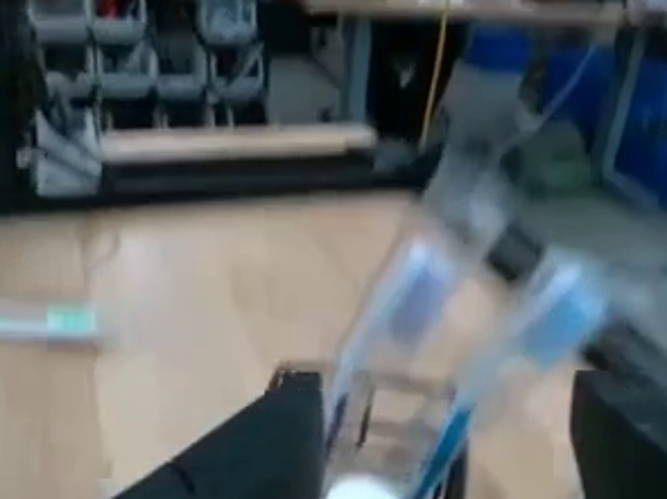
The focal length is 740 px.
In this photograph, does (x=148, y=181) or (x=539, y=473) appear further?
(x=148, y=181)

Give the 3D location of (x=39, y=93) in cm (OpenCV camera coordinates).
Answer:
(-23.8, -12.7, 61.2)

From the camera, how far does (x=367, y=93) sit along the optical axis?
271.7 centimetres

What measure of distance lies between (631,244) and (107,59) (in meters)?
1.867

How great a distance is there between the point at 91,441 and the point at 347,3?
1962 millimetres

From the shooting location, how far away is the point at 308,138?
0.791 meters

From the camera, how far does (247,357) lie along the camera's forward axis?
1.500 ft

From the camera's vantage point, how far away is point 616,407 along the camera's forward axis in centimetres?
8.8

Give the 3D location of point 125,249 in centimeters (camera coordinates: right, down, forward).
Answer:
(-15.8, 0.1, 57.0)

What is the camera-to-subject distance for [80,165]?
62.9cm

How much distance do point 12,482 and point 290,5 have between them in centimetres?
201.3

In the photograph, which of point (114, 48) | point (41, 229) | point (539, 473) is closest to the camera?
point (539, 473)

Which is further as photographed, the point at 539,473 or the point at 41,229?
the point at 41,229

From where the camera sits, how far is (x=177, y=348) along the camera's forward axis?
0.462 m

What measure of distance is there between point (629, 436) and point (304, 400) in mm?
40

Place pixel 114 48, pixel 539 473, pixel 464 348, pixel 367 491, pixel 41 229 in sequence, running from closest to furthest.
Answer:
pixel 367 491 < pixel 539 473 < pixel 464 348 < pixel 41 229 < pixel 114 48

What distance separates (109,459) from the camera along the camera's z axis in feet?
1.228

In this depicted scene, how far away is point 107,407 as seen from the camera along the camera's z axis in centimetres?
40.9

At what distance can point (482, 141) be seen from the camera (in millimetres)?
3285

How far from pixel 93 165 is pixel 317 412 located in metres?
0.582

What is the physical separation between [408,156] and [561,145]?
8.509 ft

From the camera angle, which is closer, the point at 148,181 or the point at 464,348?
the point at 464,348

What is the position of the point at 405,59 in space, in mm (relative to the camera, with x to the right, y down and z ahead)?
(275, -706, 2734)
